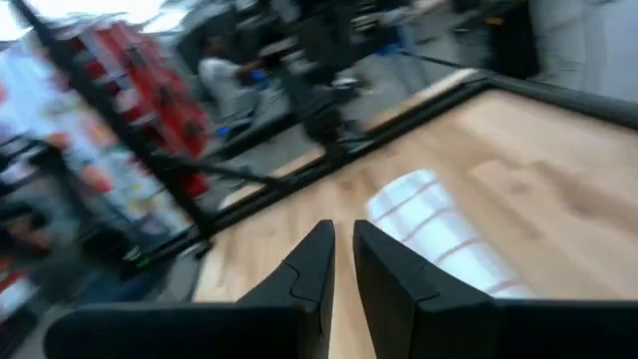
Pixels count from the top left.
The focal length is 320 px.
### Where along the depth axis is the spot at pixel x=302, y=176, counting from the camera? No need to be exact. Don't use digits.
seventy-seven centimetres

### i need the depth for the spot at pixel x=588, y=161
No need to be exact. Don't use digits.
forty-two centimetres

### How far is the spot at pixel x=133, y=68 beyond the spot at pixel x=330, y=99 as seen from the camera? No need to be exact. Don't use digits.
two hundred nineteen centimetres

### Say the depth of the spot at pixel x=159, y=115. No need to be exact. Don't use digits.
three hundred one centimetres

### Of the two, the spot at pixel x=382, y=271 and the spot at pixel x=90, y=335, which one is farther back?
the spot at pixel x=382, y=271

